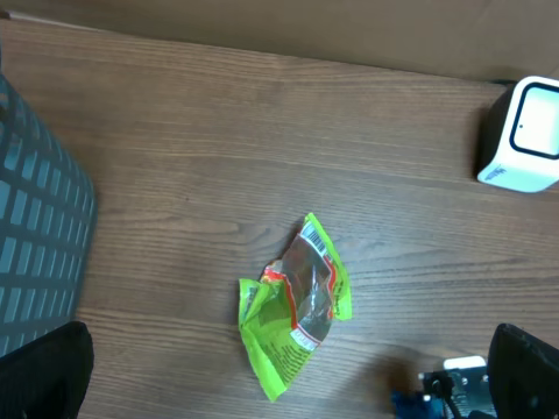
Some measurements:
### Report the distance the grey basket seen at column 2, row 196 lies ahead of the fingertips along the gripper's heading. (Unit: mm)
Roughly 179mm

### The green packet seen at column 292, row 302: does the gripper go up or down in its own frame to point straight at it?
Down

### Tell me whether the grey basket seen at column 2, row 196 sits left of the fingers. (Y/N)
Y

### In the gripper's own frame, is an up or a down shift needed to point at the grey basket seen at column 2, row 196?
Down

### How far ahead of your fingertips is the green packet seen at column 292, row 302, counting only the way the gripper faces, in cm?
Roughly 25.0cm

